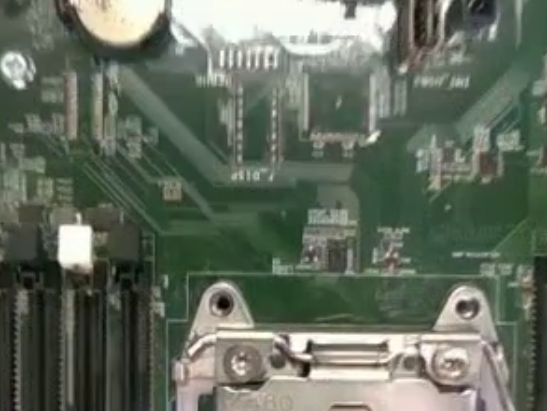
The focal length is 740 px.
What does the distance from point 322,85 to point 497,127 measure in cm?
4.2

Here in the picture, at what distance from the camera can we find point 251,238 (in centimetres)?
17.0

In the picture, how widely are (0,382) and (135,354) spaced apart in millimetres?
31

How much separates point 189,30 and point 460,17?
6.1 centimetres

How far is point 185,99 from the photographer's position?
171 millimetres

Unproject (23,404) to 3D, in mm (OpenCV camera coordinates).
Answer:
(-57, 45, 163)

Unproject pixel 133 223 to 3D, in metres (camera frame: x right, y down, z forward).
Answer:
(-0.029, 0.004, 0.153)

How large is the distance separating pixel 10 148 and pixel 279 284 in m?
0.07

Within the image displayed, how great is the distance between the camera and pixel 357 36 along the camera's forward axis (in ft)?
0.57

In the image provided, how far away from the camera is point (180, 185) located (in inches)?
6.69

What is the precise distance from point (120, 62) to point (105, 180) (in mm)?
27

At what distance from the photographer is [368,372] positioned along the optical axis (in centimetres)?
16.2

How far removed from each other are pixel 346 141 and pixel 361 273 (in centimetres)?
3.0

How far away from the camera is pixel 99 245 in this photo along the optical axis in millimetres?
153

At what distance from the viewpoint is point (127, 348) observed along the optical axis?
0.540 ft

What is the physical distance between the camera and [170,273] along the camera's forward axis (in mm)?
168

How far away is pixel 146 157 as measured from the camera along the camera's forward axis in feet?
0.56

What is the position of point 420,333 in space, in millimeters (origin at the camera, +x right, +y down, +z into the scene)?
(33, 29, 165)
